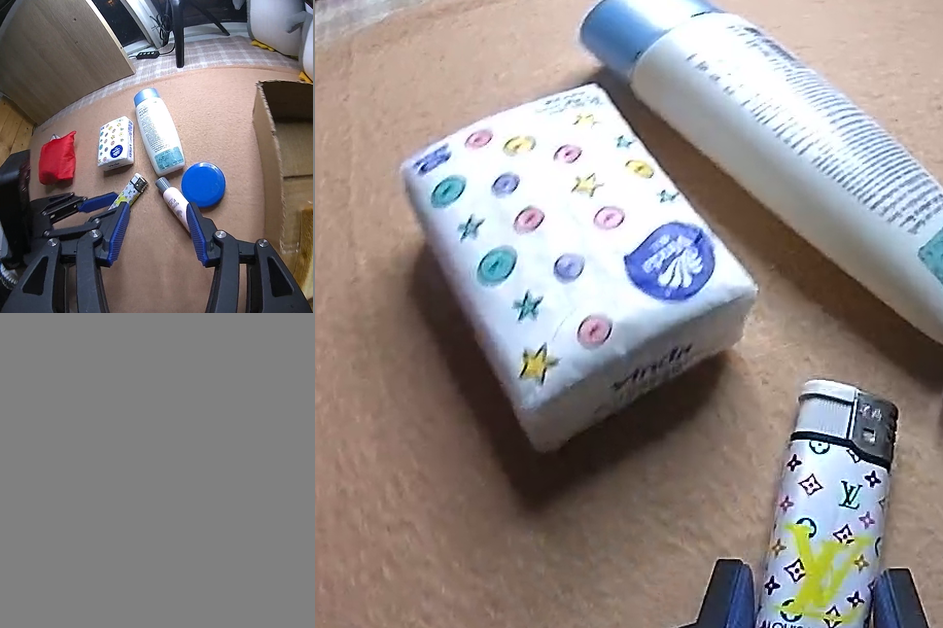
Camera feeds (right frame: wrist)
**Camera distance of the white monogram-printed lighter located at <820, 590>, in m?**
0.105 meters

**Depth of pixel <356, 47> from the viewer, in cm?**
21.0 centimeters

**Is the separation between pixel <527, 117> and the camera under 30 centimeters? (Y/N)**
Y

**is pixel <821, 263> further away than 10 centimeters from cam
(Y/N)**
Y

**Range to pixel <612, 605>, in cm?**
11.7 centimeters

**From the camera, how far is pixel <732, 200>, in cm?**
16.9 centimeters

